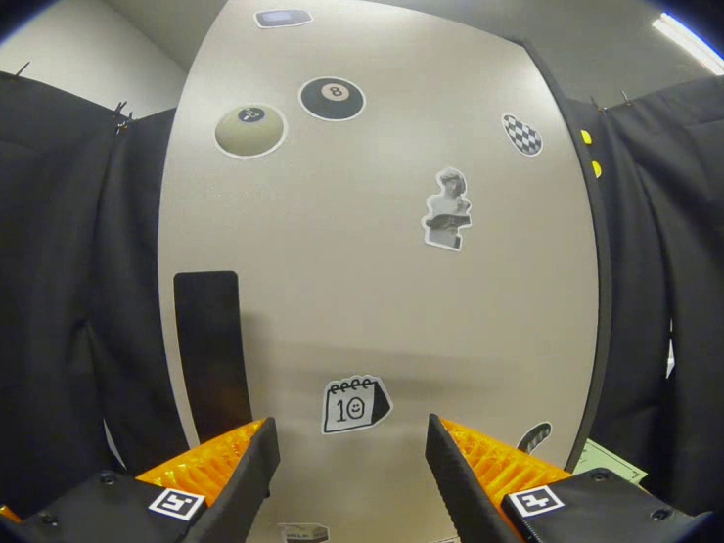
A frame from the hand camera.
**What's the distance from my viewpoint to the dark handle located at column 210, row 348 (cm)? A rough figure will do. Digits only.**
14

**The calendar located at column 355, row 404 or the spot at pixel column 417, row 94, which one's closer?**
calendar located at column 355, row 404

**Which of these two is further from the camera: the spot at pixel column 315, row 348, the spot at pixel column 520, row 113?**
spot at pixel column 520, row 113

